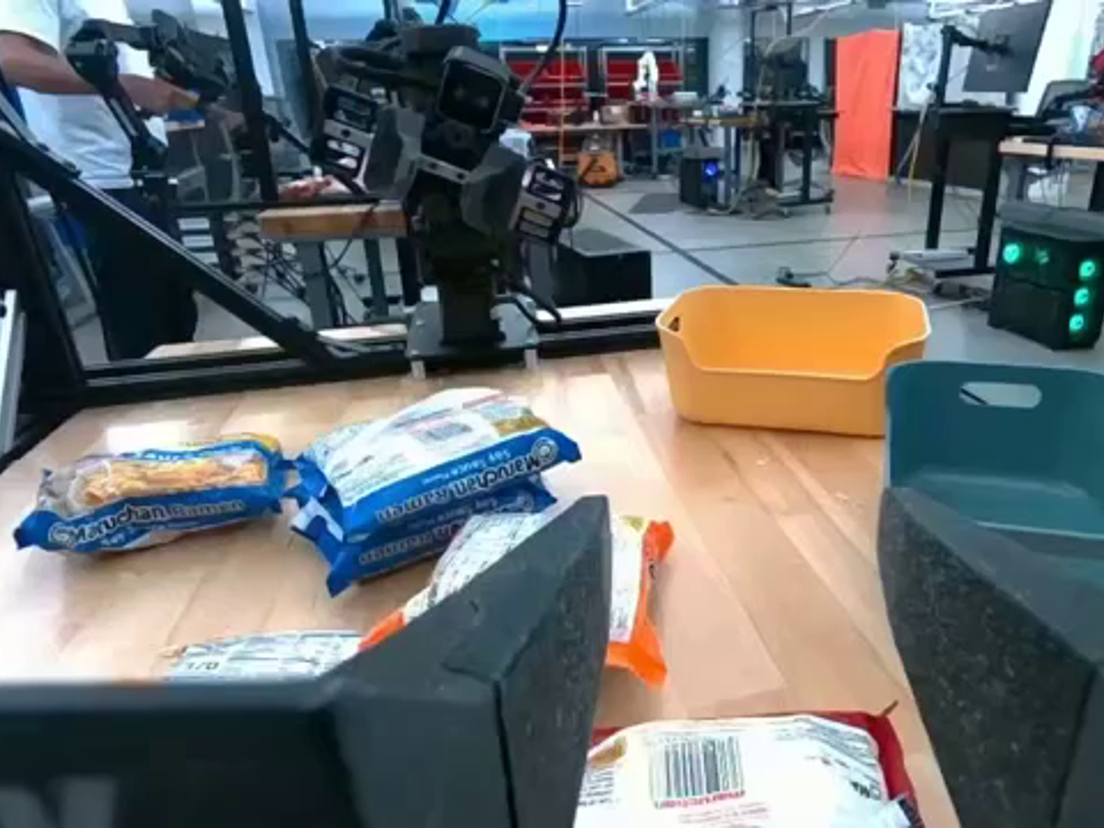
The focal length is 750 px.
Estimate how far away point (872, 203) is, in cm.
528.3
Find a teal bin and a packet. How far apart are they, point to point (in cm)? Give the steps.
Teal bin: at (1045, 449), depth: about 47.6 cm
Packet: at (129, 497), depth: about 42.1 cm
Difference across the image: about 54.9 cm
Depth difference = 47.6 - 42.1 = 5.5 cm
Total distance = sqrt(difference across the image^2 + depth difference^2) = sqrt(54.9^2 + 5.5^2) = 55.2 cm
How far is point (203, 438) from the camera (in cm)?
59.7
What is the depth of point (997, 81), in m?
3.688
